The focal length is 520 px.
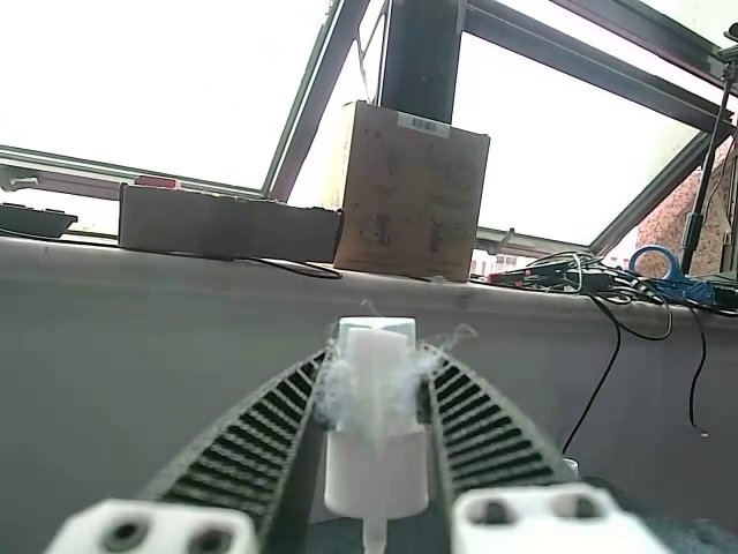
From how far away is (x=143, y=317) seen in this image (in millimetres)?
441

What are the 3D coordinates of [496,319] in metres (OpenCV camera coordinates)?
(0.162, 0.054, 0.667)

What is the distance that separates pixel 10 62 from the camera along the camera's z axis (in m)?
0.764

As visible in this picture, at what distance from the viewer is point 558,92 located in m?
1.217

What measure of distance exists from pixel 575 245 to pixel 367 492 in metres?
1.813

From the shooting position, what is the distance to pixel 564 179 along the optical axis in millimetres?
1495

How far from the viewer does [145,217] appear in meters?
0.429

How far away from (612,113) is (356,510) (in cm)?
145.5

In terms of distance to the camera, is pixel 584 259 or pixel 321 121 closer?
pixel 584 259

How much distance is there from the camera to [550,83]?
118.5cm

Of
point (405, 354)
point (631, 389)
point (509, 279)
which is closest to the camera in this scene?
point (405, 354)

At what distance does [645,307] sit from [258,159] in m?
0.752

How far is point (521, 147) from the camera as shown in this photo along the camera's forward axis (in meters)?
1.323

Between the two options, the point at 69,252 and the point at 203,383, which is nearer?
the point at 69,252

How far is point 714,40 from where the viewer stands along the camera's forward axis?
1300 mm

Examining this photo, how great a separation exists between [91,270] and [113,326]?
5.1cm

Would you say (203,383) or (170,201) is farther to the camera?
(203,383)

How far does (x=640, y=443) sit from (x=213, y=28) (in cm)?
97.0

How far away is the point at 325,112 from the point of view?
982 mm

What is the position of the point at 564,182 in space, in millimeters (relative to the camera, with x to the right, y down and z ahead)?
(561, -270, 1505)

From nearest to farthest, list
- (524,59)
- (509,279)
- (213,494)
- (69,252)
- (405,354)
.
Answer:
(213,494) < (405,354) < (69,252) < (509,279) < (524,59)

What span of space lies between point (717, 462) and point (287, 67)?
43.56 inches

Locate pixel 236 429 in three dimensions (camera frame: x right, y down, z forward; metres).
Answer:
(-0.026, 0.030, 0.102)
